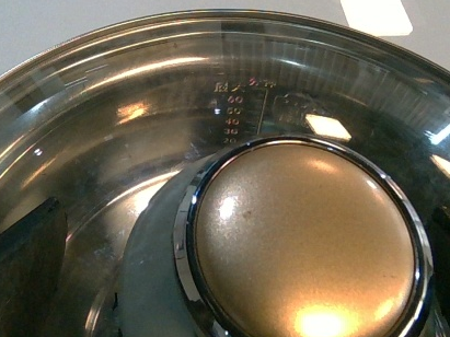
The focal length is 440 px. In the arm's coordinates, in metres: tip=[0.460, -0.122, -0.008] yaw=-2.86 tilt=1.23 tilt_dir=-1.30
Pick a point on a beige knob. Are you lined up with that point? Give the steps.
Beige knob: at (306, 245)
Where the gripper would land if lowered vertically: (241, 218)
Offset right in the picture: about 0.008 m
Offset up in the picture: about -0.017 m
Picture right, in the arm's axes = (cos(yaw), sin(yaw)) = (cos(-2.86), sin(-2.86)) = (-0.961, -0.278)
Picture up, in the arm's axes = (-sin(yaw), cos(yaw)) = (0.278, -0.961)
Move = offset right * picture right + offset up * picture up = 0.008 * (-0.961, -0.278) + (-0.017) * (0.278, -0.961) = (-0.012, 0.014) m
Goal = tip + move = (0.460, -0.122) + (-0.012, 0.014) = (0.448, -0.108) m
Distance to move = sqrt((-0.012)^2 + 0.014^2) = 0.018 m
Lined up (within 0.02 m)? 0.018 < 0.02, so yes
